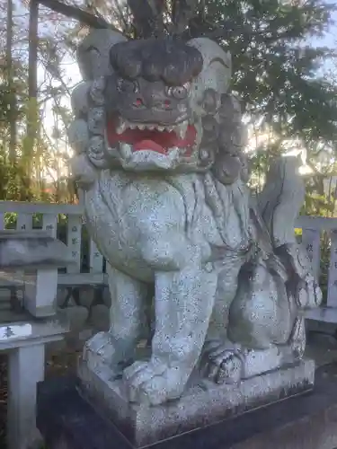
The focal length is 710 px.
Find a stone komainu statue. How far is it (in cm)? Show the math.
Pixel: (185, 218)
Endpoints: (134, 40), (228, 380)
Span in pixels = √((228 - 134)² + (380 - 40)²) = 353 px
Real span ≈ 110.0 cm
Distance from the camera = focal length × real span / span in pixels = 710 × 110.0 / 353 = 221.2 cm
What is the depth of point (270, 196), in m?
2.573
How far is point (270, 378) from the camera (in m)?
2.409
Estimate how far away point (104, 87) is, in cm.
215.5
